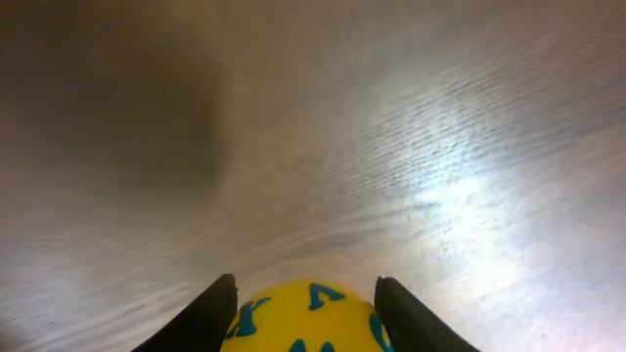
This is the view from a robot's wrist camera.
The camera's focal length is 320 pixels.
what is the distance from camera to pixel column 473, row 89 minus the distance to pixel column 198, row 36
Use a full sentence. With pixel column 198, row 36 set to zero depth, pixel column 473, row 89 sits at 1.1 inches.
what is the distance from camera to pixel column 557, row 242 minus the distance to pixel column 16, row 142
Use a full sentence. With pixel column 16, row 142 set to zero depth, pixel column 557, row 242 sits at 3.3 inches.
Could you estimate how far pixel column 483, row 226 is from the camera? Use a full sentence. Pixel column 483, row 226 lies at roughly 7.5 inches from the camera.
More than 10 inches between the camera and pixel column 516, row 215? No.
